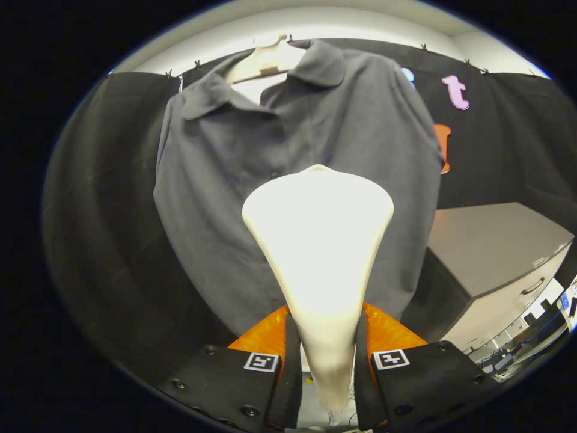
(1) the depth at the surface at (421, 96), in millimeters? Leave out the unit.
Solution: 642
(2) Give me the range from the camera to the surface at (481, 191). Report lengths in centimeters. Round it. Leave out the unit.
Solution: 78
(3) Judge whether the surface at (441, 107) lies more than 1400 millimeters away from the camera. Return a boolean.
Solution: False
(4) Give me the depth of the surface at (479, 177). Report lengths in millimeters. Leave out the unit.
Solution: 745
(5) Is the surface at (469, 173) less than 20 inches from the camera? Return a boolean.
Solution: False
